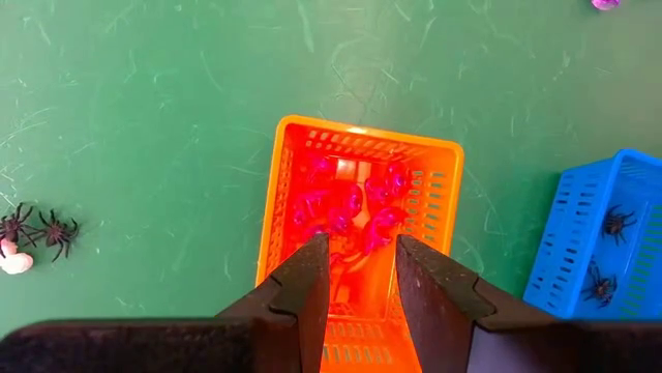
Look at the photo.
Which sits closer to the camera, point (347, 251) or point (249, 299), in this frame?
point (249, 299)
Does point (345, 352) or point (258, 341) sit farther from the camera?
point (345, 352)
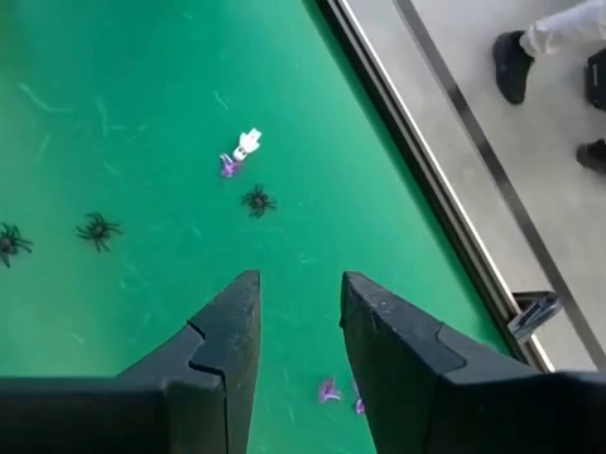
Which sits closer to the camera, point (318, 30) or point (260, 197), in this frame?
point (260, 197)
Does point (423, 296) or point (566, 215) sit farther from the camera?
point (566, 215)
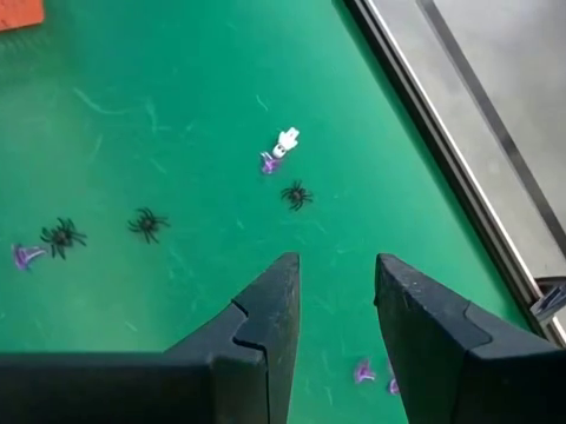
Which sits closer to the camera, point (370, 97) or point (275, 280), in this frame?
point (275, 280)
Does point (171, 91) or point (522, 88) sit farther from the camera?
point (522, 88)
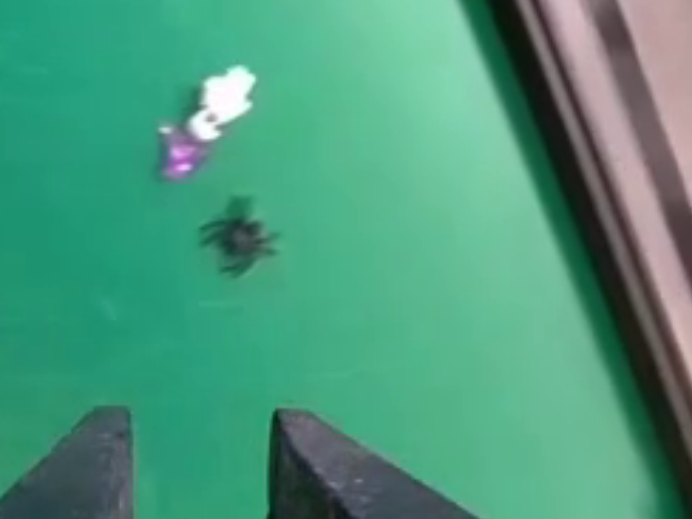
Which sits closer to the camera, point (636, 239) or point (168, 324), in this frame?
point (168, 324)
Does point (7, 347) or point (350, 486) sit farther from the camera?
point (7, 347)
